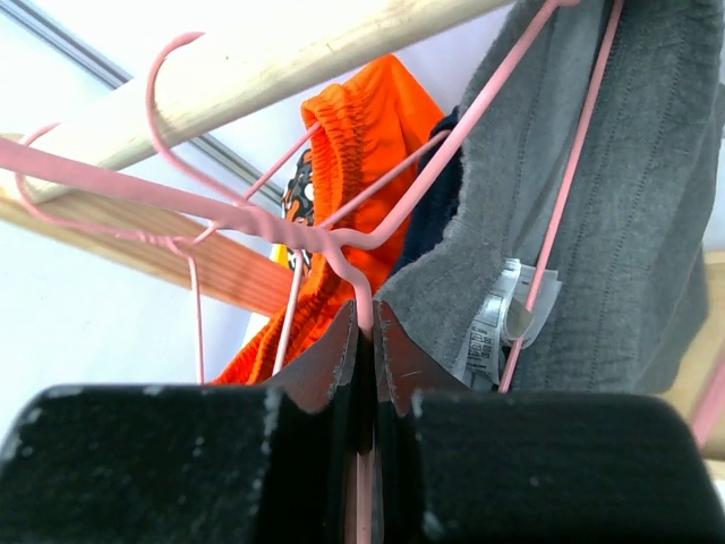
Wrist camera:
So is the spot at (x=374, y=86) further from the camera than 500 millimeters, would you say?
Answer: No.
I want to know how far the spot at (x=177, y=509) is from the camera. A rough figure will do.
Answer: The depth is 36 millimeters.
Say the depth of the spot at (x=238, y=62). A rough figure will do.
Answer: I'd estimate 142 millimeters.
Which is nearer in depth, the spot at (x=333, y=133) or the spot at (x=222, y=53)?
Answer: The spot at (x=222, y=53) is closer to the camera.
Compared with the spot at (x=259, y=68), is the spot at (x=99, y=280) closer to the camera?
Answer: No.
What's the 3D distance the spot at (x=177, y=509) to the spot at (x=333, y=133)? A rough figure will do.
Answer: Estimated: 315 millimeters.
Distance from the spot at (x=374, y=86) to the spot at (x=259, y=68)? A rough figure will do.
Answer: Just about 237 millimeters.
